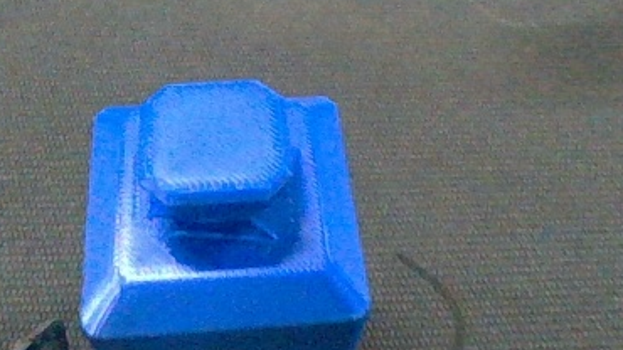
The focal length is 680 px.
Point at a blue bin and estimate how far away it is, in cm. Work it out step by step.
Location: (224, 310)
Endpoints: (84, 268), (361, 246)
Size in the image = √((361 - 84)² + (268 - 246)²) = 278 px
Actual size ≈ 4.4 cm
Distance = focal length × actual size / size in the image = 680 × 4.4 / 278 = 10.8 cm
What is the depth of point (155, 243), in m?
0.108
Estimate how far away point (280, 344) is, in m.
0.113
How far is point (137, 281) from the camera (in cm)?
10.4
